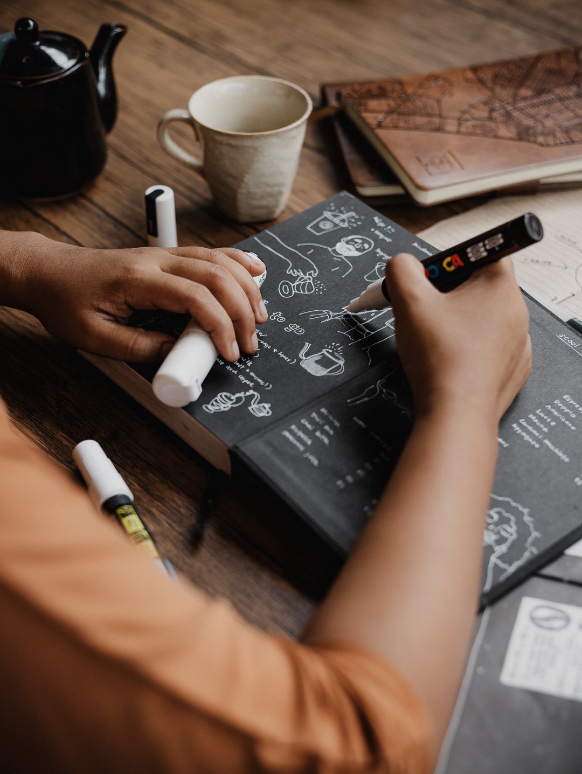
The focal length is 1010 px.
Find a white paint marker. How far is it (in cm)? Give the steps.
Location: (187, 364)
Opposite edges: (163, 402), (257, 256)
Size in the image = √((257 − 163)² + (402 − 256)²) = 174 px
Physical size ≈ 9.4 cm
Distance from the camera = focal length × physical size ÷ size in the image = 1010 × 9.4 ÷ 174 = 54.6 cm
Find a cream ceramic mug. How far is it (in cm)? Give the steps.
Location: (244, 141)
Opposite edges: (234, 76), (257, 221)
Size in the image = √((257 − 234)² + (221 − 76)²) = 147 px
Physical size ≈ 10.3 cm
Distance from the camera = focal length × physical size ÷ size in the image = 1010 × 10.3 ÷ 147 = 70.8 cm
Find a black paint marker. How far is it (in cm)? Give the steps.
Location: (461, 260)
Opposite edges: (347, 309), (541, 224)
Size in the image = √((541 − 347)² + (309 − 224)²) = 212 px
Physical size ≈ 11.6 cm
Distance from the camera = focal length × physical size ÷ size in the image = 1010 × 11.6 ÷ 212 = 55.3 cm
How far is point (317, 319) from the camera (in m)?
0.611
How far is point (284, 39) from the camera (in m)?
0.956
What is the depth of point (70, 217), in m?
0.739
